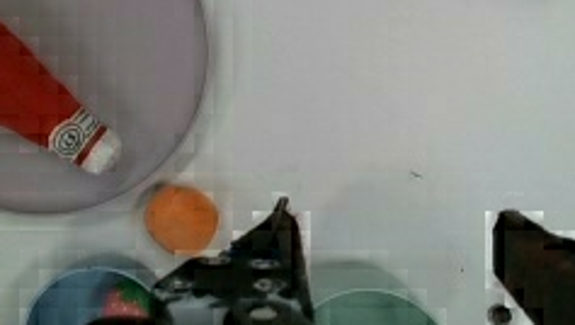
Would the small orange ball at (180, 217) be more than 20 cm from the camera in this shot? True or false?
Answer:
True.
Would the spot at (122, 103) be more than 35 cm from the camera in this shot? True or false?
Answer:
True.
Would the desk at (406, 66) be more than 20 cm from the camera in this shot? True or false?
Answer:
True.
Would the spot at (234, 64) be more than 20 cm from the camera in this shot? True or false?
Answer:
True.
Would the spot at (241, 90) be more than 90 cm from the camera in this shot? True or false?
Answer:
False.
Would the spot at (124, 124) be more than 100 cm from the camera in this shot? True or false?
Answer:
False.
